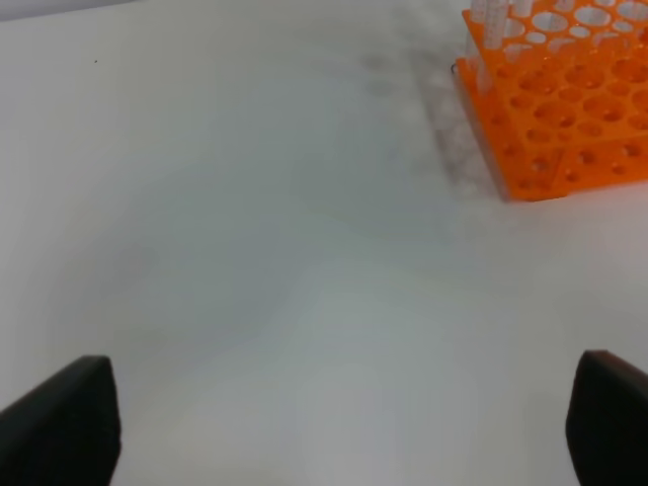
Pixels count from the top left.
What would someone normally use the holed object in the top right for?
It is normally used to hold test tubes or similar vials upright.
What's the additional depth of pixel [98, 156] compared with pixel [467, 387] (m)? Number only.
0.117
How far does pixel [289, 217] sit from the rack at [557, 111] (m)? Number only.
0.194
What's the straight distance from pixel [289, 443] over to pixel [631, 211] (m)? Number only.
0.284
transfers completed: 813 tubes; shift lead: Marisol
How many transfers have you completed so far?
813 tubes
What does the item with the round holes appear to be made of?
Plastic
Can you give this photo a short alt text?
An orange rack full of round holes stands at the corner of a mostly empty pale tabletop, with dark gripper tips at the lower edges.
